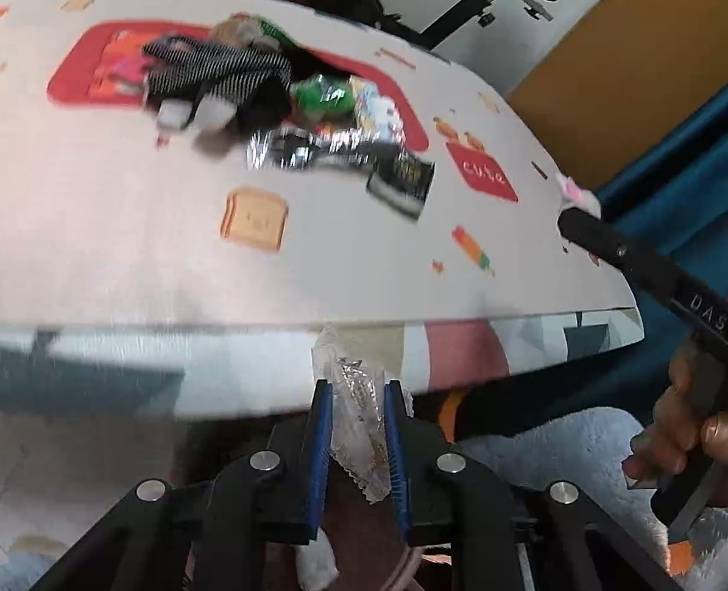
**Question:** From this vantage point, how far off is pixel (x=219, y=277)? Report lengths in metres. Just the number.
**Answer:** 0.199

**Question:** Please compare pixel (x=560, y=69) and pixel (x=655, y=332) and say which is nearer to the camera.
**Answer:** pixel (x=655, y=332)

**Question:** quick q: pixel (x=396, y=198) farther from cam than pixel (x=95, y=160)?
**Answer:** yep

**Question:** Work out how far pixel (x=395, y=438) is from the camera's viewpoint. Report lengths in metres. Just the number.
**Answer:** 0.092

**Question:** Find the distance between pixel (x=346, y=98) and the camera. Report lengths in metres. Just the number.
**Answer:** 0.282

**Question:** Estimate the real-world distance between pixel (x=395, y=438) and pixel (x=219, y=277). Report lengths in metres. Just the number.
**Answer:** 0.147

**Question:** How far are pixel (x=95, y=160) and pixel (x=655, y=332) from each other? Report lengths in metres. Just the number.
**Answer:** 0.721

